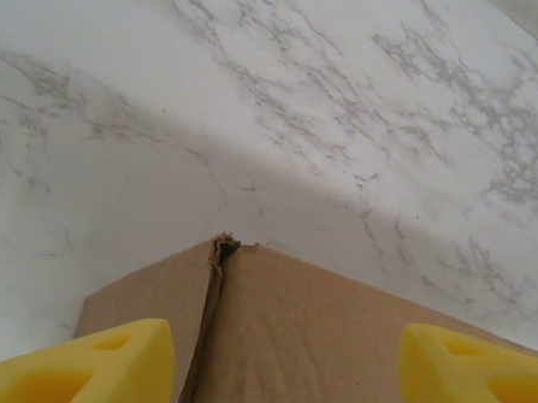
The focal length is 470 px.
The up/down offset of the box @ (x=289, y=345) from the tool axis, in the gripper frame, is 0.029 metres down.
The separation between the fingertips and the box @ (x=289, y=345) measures 0.040 metres.
